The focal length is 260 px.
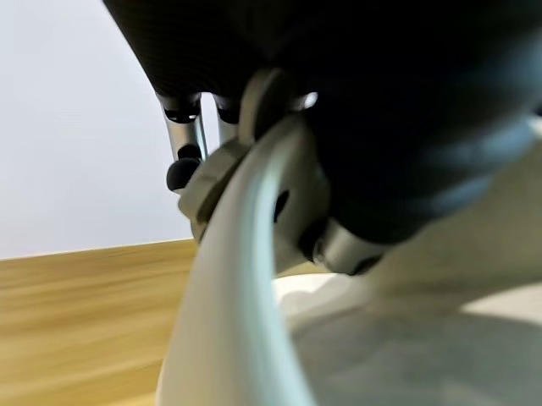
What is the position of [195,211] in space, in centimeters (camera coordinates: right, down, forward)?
(-2.5, -0.2, 8.1)

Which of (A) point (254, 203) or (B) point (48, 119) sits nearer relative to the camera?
(A) point (254, 203)

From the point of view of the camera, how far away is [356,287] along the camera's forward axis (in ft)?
0.377

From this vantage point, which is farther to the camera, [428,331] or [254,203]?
[428,331]

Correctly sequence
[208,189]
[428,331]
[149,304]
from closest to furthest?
1. [208,189]
2. [149,304]
3. [428,331]

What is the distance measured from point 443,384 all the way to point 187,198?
0.437 feet

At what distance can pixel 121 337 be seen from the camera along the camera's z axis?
10.0 centimetres

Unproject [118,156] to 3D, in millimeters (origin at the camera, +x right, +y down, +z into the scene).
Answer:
(-99, -38, 164)

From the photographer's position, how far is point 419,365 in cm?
12.6

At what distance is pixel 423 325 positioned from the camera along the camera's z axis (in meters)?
0.148

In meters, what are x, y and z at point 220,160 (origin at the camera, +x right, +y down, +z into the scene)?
(-0.016, -0.017, 0.076)

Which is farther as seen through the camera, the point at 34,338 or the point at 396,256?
the point at 396,256

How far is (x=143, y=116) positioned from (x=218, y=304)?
173 mm

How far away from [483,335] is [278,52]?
178 millimetres

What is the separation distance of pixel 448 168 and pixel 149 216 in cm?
15.3

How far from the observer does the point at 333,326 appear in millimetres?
104

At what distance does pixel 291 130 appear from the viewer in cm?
6.9

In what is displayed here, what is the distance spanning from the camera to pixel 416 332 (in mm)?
144

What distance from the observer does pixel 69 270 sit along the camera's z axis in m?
0.102

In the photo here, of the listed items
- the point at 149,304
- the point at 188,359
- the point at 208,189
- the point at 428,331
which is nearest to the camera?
the point at 188,359

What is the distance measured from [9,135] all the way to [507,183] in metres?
0.271

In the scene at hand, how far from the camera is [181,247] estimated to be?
0.116m
